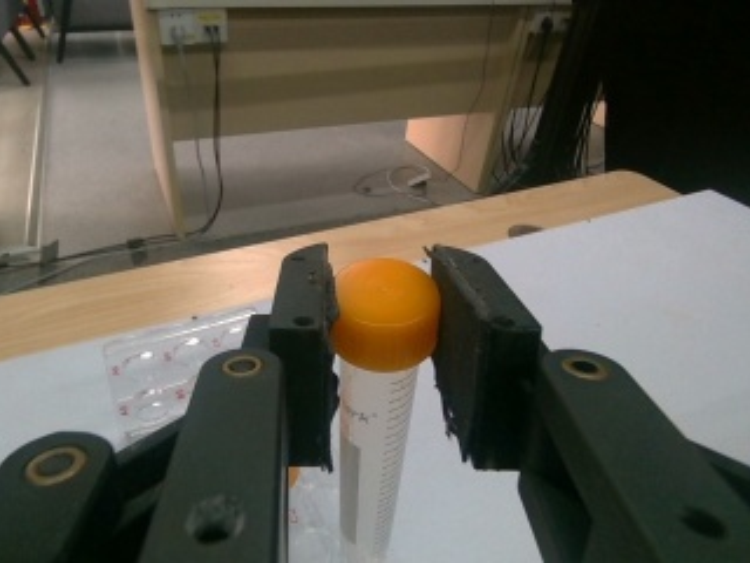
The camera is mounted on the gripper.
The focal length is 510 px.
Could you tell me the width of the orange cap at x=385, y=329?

It's about 1.7 cm across.

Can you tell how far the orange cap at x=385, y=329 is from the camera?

It's roughly 8.8 cm from the lens.

